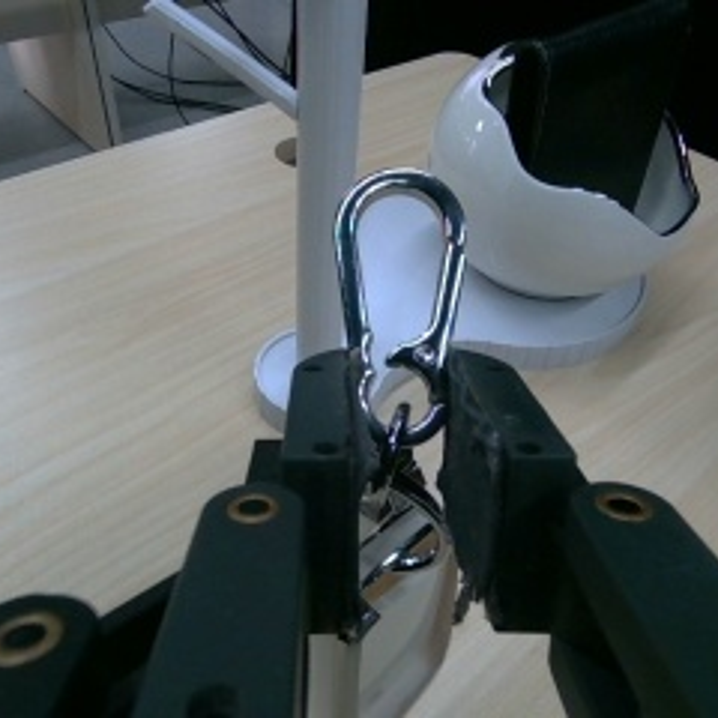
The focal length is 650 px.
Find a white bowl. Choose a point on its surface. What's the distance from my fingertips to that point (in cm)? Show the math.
Where the fingertips would meet: pixel (402, 402), depth ≈ 11.4 cm
White bowl: pixel (560, 243), depth ≈ 28.5 cm
Forward = object depth - fingertip depth = 28.5 - 11.4 = 17.1 cm
Right of the fingertips ≈ 8.4 cm
Down from the fingertips ≈ -5.8 cm
Total distance = √(forward² + right² + down²) = √(17.1² + 8.4² + (-5.8)²) = 19.9 cm
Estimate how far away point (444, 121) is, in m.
0.31
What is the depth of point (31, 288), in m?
0.35
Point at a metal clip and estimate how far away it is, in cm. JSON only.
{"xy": [420, 354], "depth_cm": 12.5}
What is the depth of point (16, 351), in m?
0.31
